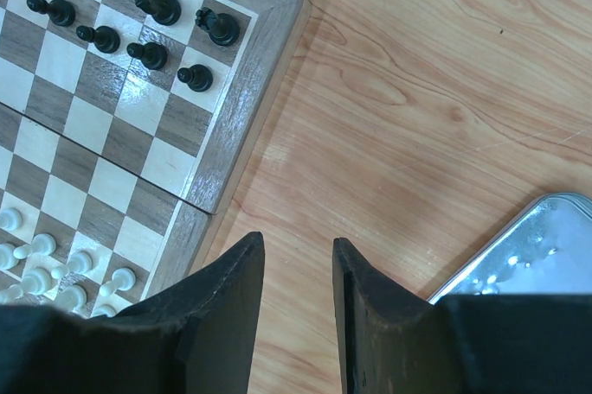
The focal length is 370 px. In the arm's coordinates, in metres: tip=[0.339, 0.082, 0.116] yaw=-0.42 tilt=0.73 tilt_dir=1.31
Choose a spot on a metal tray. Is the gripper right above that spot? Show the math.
Metal tray: at (563, 251)
Spot straight below the gripper: (326, 200)
Gap right in the image ≈ 0.146 m
Gap up in the image ≈ -0.029 m
Image right, in the arm's axes = (cos(yaw), sin(yaw)) = (cos(-0.42), sin(-0.42)) = (0.913, -0.408)
Image up, in the arm's axes = (-sin(yaw), cos(yaw)) = (0.408, 0.913)
Move = gap right × image right + gap up × image up = 0.146 × (0.913, -0.408) + (-0.029) × (0.408, 0.913) = (0.121, -0.086) m
Target = tip + move = (0.339, 0.082) + (0.121, -0.086) = (0.460, -0.004) m
Distance to move = √(0.121² + (-0.086)²) = 0.148 m
Lined up (within 0.02 m)? 0.148 ≥ 0.02, so no
